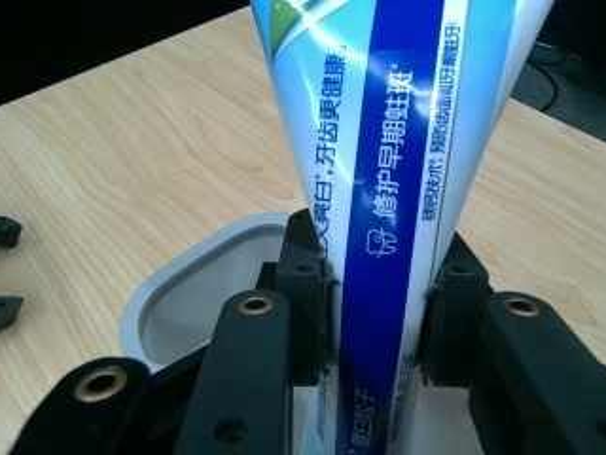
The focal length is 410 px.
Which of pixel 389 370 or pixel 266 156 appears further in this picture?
pixel 266 156

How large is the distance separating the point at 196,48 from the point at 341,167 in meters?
0.447

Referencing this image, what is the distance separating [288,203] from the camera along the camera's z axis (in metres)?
0.313

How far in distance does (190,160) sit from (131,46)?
452 mm

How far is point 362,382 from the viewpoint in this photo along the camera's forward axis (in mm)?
86

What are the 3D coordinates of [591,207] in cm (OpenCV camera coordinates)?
(21.9, -1.5, 29.6)

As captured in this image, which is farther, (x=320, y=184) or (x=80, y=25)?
(x=80, y=25)

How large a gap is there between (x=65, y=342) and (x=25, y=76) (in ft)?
1.799

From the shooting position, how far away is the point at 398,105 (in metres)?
0.070

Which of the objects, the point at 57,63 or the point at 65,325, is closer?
the point at 65,325

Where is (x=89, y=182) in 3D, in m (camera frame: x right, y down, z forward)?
(-0.169, -0.036, 0.340)

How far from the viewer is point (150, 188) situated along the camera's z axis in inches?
13.04

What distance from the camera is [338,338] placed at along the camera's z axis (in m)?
0.085

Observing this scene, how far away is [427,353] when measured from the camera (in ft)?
0.272

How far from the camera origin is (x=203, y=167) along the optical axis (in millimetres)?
343

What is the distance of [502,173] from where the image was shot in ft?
1.058

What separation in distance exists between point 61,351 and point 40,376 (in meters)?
0.016

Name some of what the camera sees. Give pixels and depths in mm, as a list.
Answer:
- tube (394, 122): 71 mm
- cup (178, 283): 149 mm
